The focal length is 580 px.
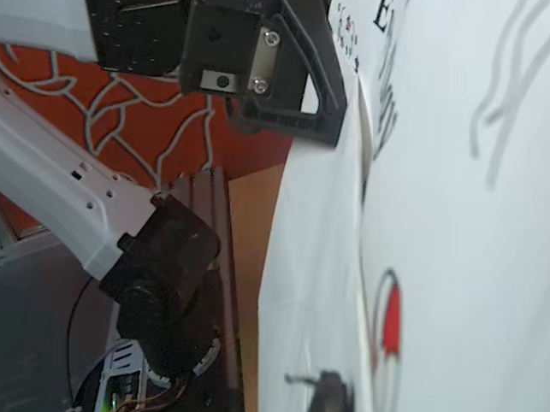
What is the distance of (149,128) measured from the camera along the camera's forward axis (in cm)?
82.6

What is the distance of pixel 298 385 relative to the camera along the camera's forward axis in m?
0.093

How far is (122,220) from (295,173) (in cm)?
29.0

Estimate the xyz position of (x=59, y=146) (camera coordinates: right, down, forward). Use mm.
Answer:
(-169, -50, 494)

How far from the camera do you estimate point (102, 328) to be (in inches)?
26.74

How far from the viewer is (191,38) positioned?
260 mm

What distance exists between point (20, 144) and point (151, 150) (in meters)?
0.366

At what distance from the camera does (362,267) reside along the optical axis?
0.115 metres

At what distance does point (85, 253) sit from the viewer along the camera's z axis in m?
0.510

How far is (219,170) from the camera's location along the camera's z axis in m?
0.856

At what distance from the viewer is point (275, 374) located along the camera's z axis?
21.3cm

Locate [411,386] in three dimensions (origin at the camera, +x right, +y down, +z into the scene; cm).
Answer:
(1.9, 2.2, 8.1)

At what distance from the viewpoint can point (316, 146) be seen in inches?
8.67

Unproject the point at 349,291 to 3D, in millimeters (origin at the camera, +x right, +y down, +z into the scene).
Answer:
(16, 15, 123)
